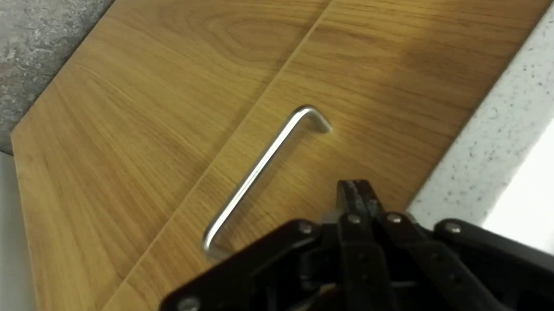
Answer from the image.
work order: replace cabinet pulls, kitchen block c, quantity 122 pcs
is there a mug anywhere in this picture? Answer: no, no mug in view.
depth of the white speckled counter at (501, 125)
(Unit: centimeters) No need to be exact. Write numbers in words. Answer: fifteen centimetres
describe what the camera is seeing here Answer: it's a tilted close view of wood-grain cabinet fronts with a metal pull on one of them. a pale speckled surface runs along the right side, and there's a mottled grey surface in the top left corner. a black gripper with screws pokes in from the bottom.
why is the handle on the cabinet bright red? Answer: it's not red, the handle is a silver metal color.
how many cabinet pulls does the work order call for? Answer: the work order calls for 122 pcs.
